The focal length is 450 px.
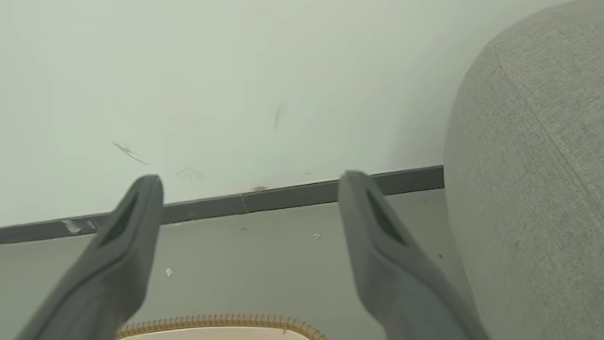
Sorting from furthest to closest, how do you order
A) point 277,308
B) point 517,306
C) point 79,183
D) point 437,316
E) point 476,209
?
1. point 79,183
2. point 277,308
3. point 476,209
4. point 517,306
5. point 437,316

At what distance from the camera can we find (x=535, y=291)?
0.282 m

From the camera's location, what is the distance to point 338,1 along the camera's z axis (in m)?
0.509

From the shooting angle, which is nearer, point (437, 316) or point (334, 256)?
point (437, 316)

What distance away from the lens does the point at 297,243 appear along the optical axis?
0.686 metres

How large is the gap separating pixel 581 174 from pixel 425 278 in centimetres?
23.1

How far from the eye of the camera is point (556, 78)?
320mm

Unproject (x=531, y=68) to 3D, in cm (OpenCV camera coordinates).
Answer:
(16.1, -7.2, 34.2)

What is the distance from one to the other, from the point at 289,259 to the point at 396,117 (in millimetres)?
251

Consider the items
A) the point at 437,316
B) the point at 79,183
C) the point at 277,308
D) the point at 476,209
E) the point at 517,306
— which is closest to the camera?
the point at 437,316

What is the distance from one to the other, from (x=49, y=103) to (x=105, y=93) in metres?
0.094

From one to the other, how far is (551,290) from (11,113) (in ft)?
2.262

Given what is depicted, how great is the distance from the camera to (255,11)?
0.515 m

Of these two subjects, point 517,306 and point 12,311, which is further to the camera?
point 12,311

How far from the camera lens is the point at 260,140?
2.116 feet

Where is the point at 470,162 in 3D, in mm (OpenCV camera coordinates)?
(136, -6, 387)

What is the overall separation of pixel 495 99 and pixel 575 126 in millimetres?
79

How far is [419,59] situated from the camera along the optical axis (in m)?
0.560

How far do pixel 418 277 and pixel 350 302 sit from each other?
0.540 meters

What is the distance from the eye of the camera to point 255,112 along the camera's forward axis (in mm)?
613

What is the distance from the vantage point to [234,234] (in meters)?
0.726

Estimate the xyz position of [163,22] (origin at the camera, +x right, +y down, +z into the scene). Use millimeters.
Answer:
(-166, -181, 522)

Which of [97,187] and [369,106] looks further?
[97,187]
